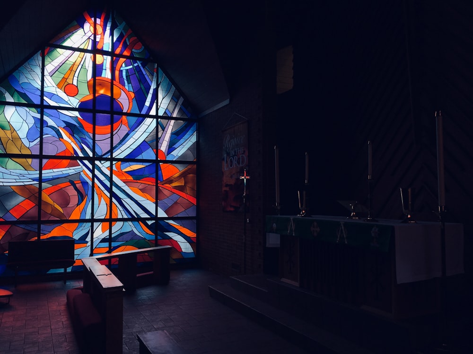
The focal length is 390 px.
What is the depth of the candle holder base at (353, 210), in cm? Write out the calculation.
Edges: (355, 201), (355, 219)
Real span ≈ 19.4 cm
Span in pixels = 219 − 201 = 18 px
Depth = focal length × real span / span in pixels = 390 × 19.4 / 18 = 420.3 cm
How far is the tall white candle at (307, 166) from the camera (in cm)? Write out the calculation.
Edges: (306, 152), (306, 184)
Real span ≈ 38.2 cm
Span in pixels = 184 − 152 = 32 px
Depth = focal length × real span / span in pixels = 390 × 38.2 / 32 = 465.6 cm
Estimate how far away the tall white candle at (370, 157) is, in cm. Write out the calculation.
Edges: (370, 140), (370, 179)
Real span ≈ 36.5 cm
Span in pixels = 179 − 140 = 39 px
Depth = focal length × real span / span in pixels = 390 × 36.5 / 39 = 365.0 cm
